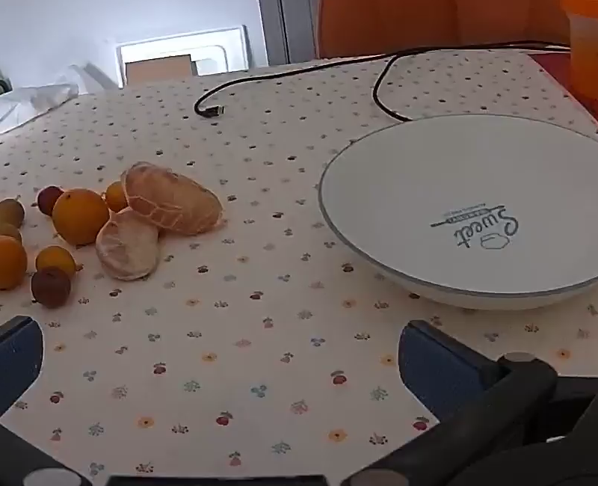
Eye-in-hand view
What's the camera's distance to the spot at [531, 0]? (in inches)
The depth is 31.5 inches.

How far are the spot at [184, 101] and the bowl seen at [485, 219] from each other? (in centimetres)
39.7 centimetres or so.

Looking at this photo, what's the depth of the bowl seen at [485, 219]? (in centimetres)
The bowl seen at [485, 219] sits about 34.6 centimetres away.

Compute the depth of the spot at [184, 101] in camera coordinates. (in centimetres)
I'd estimate 61.6 centimetres.

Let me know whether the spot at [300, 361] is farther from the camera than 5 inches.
Yes.

